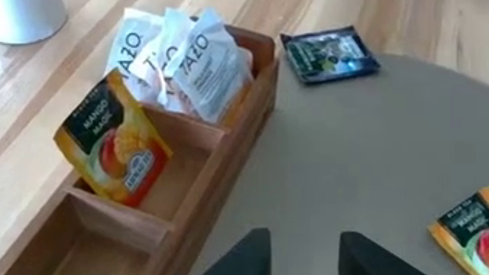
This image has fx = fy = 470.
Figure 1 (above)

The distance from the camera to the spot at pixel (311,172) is 0.34 meters.
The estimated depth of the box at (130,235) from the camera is 0.28 meters.
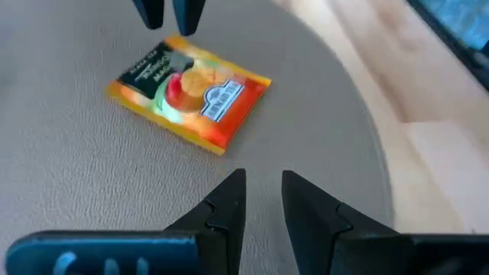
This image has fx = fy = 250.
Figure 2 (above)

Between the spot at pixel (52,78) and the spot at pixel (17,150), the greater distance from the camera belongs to the spot at pixel (52,78).
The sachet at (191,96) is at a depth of 0.15 meters.
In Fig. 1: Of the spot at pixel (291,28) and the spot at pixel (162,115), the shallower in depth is the spot at pixel (162,115).
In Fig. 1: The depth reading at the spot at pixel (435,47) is 0.45 meters.
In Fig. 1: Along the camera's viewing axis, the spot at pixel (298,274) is 0.29 meters out.
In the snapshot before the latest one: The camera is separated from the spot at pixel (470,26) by 0.47 meters.
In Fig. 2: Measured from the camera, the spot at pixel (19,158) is 0.12 meters away.
